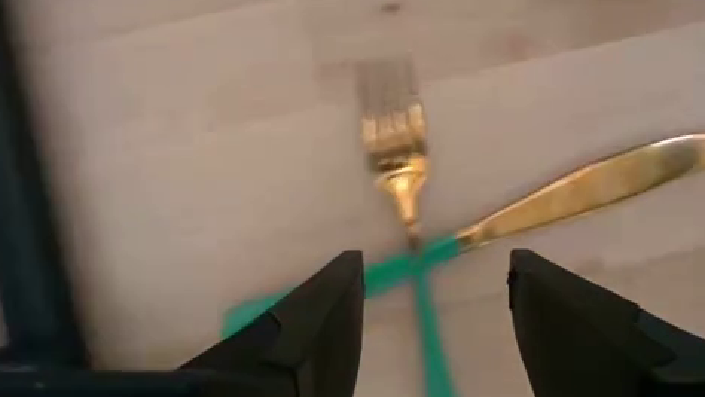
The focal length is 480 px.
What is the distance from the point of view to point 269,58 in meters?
0.198

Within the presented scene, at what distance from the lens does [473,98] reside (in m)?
0.196

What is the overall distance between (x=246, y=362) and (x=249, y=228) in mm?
141

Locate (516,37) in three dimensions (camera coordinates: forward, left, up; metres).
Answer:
(0.195, -0.069, 0.067)

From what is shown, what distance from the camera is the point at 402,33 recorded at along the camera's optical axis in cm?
19.7

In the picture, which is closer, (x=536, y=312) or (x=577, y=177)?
(x=536, y=312)

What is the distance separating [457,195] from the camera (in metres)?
0.197

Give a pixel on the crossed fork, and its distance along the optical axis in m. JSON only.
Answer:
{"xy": [394, 162], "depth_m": 0.197}

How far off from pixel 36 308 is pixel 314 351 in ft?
0.511

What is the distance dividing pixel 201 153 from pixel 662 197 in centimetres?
19.3

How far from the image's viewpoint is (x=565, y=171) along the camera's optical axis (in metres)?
0.196

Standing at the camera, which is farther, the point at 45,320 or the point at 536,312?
the point at 45,320

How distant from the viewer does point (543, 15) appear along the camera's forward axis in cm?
19.5

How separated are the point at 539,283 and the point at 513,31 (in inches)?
5.70

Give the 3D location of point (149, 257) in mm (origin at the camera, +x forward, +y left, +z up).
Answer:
(198, 80, -24)

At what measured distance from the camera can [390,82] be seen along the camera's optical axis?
19.7cm

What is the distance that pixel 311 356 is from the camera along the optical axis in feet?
0.217
